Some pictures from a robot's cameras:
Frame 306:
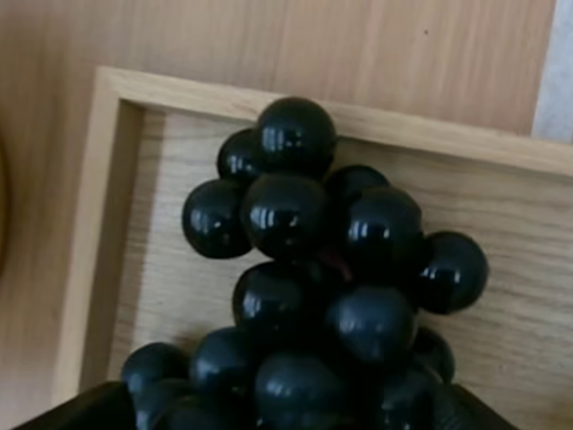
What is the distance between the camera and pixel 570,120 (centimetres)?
The distance from the camera to pixel 570,120 is 14.9 cm.
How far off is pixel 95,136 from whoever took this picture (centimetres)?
The range from the camera to pixel 95,136 is 16.2 cm.
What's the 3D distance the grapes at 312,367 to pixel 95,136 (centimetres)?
The vector from the grapes at 312,367 to pixel 95,136 has a length of 9.5 cm.
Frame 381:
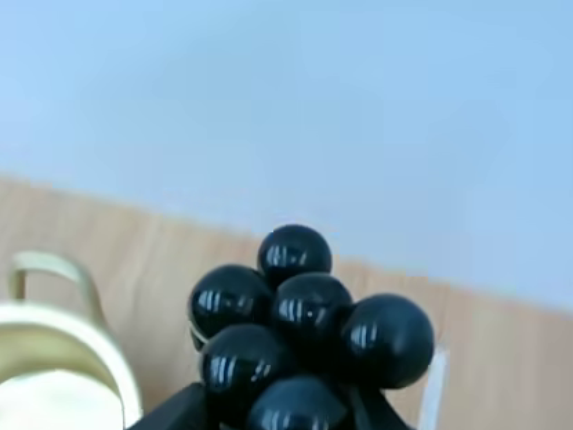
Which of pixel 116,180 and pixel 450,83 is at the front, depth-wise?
When pixel 116,180 and pixel 450,83 are compared by distance to the camera, the closer is pixel 450,83.
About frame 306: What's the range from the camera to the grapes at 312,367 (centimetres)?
The grapes at 312,367 have a depth from the camera of 11.2 cm.
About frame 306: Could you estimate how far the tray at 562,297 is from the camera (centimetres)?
Looking through the camera, the tray at 562,297 is about 14.1 cm away.
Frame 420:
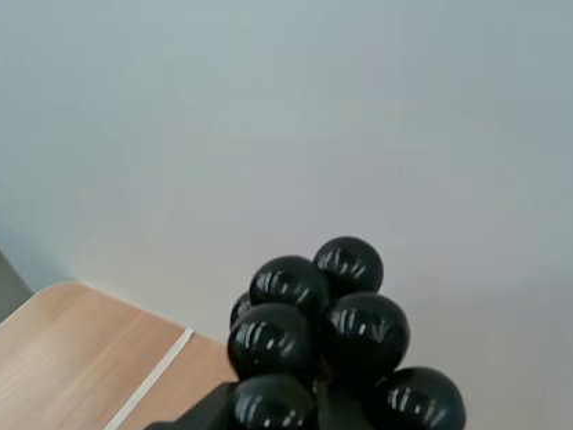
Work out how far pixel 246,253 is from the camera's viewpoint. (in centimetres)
The depth at pixel 246,253 is 46.5 cm.
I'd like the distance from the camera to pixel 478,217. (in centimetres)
The estimated depth of pixel 478,217 from the camera is 30.5 cm.
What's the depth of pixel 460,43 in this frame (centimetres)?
From the viewpoint of this photo, pixel 460,43 is 24.7 cm away.
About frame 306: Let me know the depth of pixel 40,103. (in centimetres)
In camera coordinates, pixel 40,103 has a depth of 19.5 cm.
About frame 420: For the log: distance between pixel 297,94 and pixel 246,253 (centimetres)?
The segment joining pixel 297,94 and pixel 246,253 has a length of 18.3 cm.
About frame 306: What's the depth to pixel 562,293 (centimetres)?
From the lens, pixel 562,293 is about 14.1 cm away.
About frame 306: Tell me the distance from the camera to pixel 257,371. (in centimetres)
In camera coordinates, pixel 257,371 has a depth of 12.3 cm.
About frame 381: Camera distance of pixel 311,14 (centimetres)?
Relative to the camera, pixel 311,14 sits at a depth of 24.5 cm.
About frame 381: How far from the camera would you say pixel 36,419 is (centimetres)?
As far as I can tell, pixel 36,419 is 30.1 cm from the camera.
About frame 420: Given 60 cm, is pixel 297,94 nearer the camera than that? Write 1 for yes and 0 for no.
1
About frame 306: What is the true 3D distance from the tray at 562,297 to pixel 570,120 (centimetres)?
Pixel 570,120 lies at a distance from the tray at 562,297 of about 5.1 cm.
